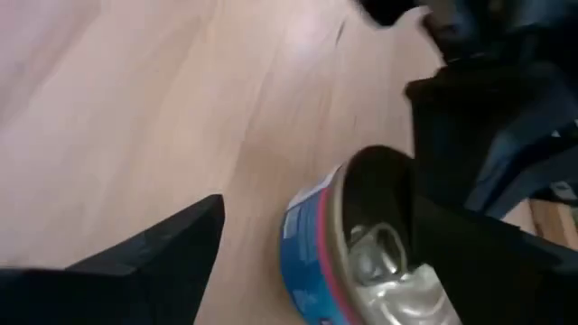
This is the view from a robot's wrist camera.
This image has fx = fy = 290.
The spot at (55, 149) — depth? 12.5 cm, roughly.
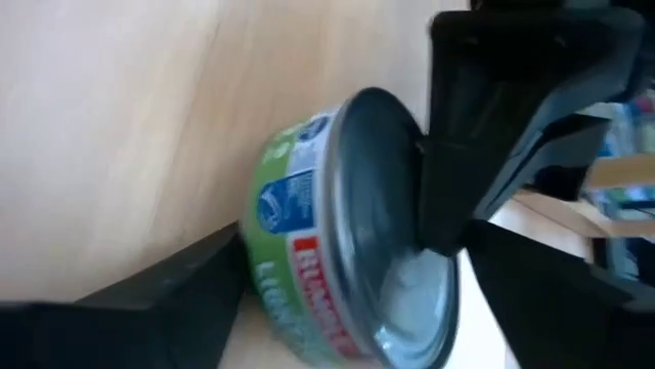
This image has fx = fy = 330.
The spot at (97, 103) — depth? 8.2 cm, roughly.
